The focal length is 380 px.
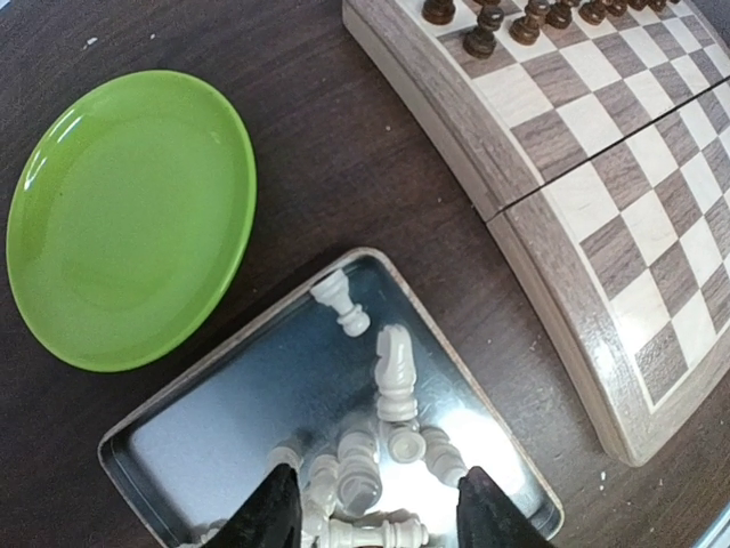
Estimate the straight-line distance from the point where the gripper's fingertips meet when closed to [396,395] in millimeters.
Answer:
57

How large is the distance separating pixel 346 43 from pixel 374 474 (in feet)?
0.675

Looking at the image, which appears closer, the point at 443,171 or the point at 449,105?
the point at 449,105

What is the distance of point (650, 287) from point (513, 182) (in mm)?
85

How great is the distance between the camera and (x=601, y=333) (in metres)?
0.147

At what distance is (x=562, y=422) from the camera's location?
16.7 cm

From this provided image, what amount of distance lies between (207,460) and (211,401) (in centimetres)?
3.0

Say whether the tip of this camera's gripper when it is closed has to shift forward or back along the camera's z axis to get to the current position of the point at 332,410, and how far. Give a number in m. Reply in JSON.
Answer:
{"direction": "forward", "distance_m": 0.068}

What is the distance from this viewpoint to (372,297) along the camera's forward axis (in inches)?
6.61

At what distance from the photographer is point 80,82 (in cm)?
17.3

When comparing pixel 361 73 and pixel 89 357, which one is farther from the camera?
pixel 361 73

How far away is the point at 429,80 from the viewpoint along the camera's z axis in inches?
6.09

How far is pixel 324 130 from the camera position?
176mm

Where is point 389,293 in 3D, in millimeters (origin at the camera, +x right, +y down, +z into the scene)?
(6, 4, 168)

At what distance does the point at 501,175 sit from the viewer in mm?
151

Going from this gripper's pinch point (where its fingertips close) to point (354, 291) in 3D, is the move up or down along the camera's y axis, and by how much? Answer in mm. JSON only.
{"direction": "up", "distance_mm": 50}

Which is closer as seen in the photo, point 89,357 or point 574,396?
point 89,357

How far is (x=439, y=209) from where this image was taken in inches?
6.87

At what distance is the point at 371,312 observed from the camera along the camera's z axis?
167 millimetres

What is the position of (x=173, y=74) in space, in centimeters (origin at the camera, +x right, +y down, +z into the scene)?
(-10.1, -10.6, 15.6)

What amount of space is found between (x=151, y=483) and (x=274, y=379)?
0.291 ft

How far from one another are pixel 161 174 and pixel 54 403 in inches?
5.46

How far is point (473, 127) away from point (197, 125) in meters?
0.130

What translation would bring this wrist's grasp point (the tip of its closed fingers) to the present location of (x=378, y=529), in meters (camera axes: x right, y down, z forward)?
(0.000, 0.057, 0.057)

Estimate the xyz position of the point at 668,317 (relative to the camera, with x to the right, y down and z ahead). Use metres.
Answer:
(0.144, 0.016, 0.150)
